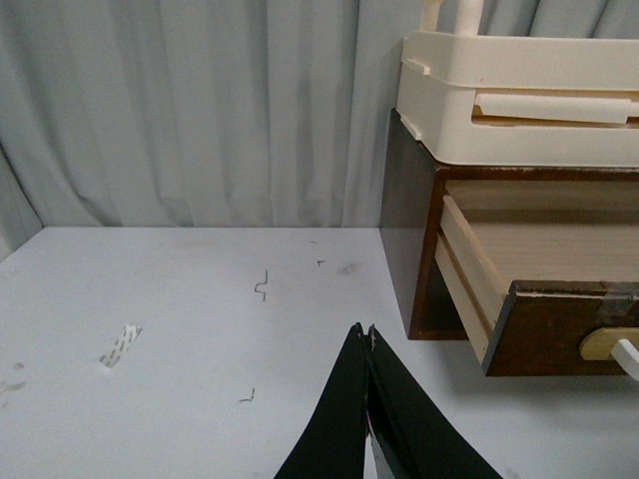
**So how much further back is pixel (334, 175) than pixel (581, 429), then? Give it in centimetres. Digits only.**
26.6

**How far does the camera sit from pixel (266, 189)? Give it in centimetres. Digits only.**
65.0

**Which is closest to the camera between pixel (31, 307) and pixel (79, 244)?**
pixel (31, 307)

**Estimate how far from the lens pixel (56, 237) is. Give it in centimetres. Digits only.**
69.3

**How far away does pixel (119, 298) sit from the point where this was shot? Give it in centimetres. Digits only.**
53.5

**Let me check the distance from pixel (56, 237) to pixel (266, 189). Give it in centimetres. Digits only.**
38.5

